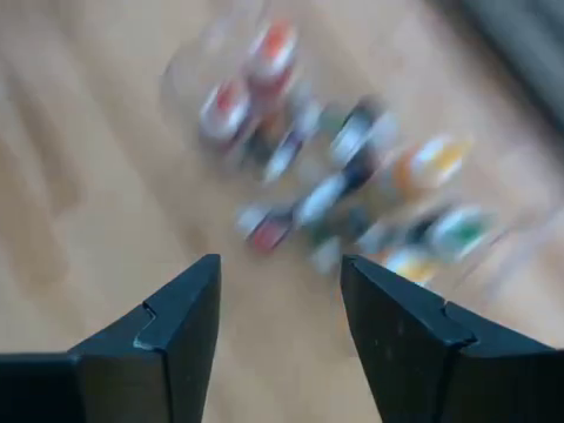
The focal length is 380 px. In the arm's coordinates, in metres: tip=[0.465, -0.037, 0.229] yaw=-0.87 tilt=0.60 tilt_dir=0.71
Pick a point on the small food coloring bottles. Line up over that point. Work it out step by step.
Small food coloring bottles: pixel (321, 199)
Where the gripper would land: (265, 295)
Gap right in the picture ≈ 0.052 m
Gap up in the picture ≈ 0.088 m
Picture right, in the arm's axes = (cos(yaw), sin(yaw)) = (cos(-0.87), sin(-0.87)) = (0.645, -0.764)
Picture up, in the arm's axes = (-sin(yaw), cos(yaw)) = (0.764, 0.645)
Move = gap right × picture right + gap up × picture up = 0.052 × (0.645, -0.764) + 0.088 × (0.764, 0.645) = (0.101, 0.017) m
New position = tip + move = (0.465, -0.037) + (0.101, 0.017) = (0.566, -0.020) m
Distance to move = √(0.101² + 0.017²) = 0.102 m
Lined up before moving (within 0.02 m)? 0.102 ≥ 0.02, so no
